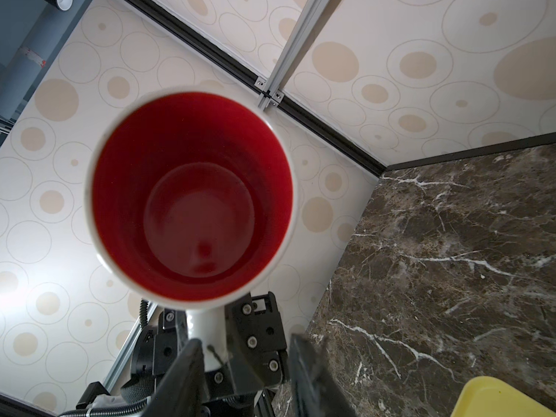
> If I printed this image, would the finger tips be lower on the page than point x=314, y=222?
Yes.
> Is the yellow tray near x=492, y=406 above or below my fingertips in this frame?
Below.
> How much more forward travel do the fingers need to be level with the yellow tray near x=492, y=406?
10.1 cm.
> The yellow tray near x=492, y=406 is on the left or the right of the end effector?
Right.
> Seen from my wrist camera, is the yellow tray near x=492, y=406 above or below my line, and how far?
Down 25.1 cm.
